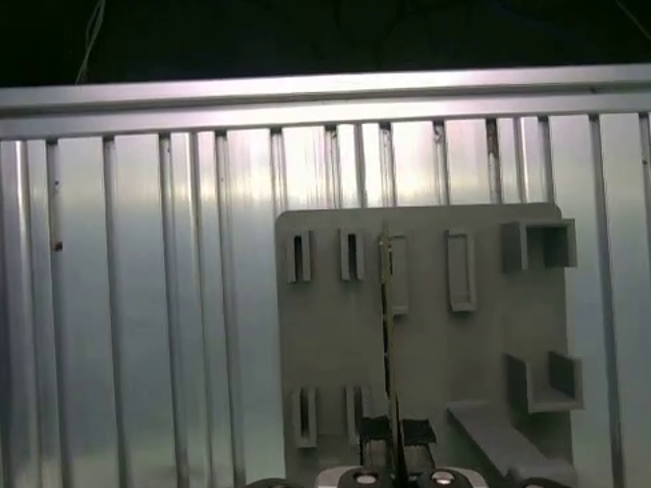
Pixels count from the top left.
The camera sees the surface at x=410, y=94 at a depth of 0.388 m.
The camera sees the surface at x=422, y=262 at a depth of 0.373 m.
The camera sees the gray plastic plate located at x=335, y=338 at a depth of 0.373 m.
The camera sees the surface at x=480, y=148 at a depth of 0.384 m.
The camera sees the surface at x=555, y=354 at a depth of 0.361 m.
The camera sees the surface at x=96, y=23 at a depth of 1.196 m.
